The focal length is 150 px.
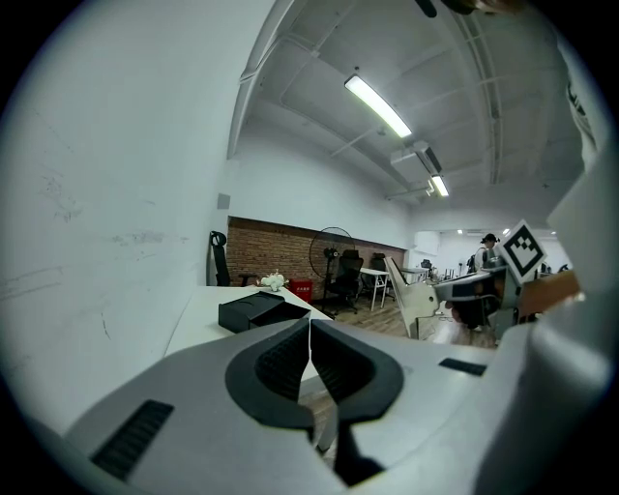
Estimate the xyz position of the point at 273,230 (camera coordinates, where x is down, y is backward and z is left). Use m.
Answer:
(-0.278, -2.386, 0.599)

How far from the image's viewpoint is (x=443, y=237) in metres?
5.179

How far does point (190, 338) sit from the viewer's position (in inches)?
12.69

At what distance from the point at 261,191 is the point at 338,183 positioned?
1643 mm

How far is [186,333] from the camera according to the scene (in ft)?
1.119

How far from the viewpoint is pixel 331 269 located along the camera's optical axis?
7.997 ft

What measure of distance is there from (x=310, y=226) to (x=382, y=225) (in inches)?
94.06

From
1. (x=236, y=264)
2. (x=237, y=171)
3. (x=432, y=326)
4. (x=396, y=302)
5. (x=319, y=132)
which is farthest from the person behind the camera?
(x=396, y=302)

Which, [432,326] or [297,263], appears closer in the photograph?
[432,326]

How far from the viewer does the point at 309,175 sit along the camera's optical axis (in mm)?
2540

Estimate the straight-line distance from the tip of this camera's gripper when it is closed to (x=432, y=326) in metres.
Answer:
0.232

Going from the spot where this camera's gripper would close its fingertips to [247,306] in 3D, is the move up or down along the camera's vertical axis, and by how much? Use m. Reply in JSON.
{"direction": "down", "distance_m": 0.170}

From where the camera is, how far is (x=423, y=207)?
14.831 ft

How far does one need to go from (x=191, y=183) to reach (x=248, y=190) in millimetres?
1681

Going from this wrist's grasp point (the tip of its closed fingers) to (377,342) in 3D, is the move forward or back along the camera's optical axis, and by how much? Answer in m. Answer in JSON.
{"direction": "back", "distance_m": 0.038}

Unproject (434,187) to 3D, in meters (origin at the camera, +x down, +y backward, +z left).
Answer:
(-1.802, -3.402, -3.747)

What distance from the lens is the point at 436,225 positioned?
4.109m

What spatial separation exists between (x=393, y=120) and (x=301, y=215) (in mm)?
2031

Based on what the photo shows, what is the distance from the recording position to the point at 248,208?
201.4 cm

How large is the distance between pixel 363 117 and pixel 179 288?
310.8 cm

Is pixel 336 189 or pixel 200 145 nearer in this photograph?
pixel 200 145

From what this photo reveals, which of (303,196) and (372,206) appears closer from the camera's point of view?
(303,196)

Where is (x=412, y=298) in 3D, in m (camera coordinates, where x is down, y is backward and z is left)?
(0.087, -0.213, -0.176)

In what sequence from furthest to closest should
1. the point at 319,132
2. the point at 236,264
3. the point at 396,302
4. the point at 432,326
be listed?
the point at 396,302 > the point at 319,132 > the point at 236,264 > the point at 432,326

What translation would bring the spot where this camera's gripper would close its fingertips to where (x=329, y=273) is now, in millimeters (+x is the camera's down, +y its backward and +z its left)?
(375, -2264, -322)

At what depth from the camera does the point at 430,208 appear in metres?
4.270

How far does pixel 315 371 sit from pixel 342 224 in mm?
2916
